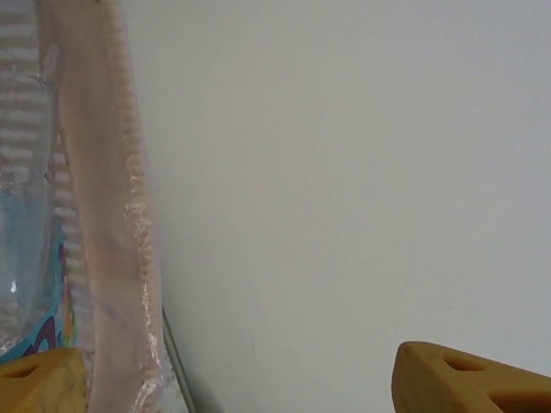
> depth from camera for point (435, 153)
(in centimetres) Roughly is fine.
43
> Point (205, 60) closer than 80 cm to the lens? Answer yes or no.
yes
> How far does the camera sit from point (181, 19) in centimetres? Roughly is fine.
44
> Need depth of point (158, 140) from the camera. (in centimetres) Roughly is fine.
54
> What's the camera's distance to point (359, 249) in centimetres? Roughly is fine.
53
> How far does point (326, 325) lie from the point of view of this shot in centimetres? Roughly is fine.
64
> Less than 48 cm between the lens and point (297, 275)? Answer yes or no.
no
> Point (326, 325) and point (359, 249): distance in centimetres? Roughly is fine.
15
